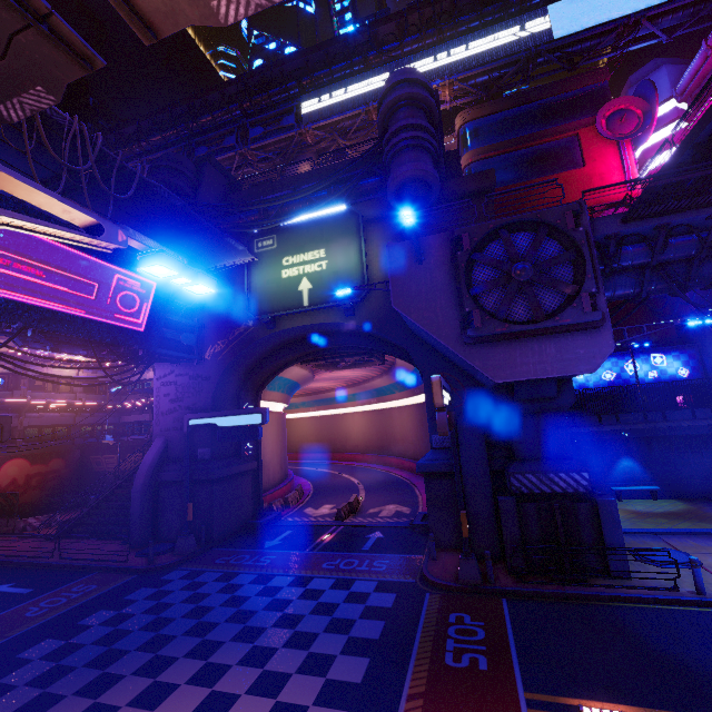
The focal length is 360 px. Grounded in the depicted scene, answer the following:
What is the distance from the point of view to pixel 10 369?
14.3 m

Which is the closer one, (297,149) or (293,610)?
(293,610)

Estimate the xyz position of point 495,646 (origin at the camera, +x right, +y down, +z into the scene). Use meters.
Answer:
(3.84, 7.99, 9.78)

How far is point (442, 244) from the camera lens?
1411 cm

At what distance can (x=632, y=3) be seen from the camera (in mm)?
31672

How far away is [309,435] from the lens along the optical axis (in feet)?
209

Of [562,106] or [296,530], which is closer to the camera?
[296,530]

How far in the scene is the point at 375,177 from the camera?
2156 cm

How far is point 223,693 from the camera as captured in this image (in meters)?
8.83

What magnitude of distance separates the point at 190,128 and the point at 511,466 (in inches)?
1994

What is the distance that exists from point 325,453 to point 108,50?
7774 cm

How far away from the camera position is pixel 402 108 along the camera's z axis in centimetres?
1902

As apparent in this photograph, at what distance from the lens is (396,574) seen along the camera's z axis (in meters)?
14.8

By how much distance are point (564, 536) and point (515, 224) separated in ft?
38.2

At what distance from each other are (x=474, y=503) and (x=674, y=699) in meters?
7.99

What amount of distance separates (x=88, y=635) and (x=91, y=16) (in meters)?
82.4

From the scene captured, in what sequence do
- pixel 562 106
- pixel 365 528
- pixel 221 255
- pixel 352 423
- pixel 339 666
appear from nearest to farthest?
pixel 339 666 → pixel 221 255 → pixel 365 528 → pixel 562 106 → pixel 352 423

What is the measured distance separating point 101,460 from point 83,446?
287 cm

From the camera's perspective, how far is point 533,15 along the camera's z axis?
34281mm

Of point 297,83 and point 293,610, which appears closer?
point 293,610

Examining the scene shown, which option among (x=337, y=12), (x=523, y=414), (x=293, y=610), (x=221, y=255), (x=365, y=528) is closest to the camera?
(x=293, y=610)

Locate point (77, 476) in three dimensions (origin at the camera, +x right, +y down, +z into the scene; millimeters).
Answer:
(-28059, 12153, 35844)

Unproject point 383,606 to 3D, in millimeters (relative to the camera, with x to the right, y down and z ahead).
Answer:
(943, 8676, 12312)
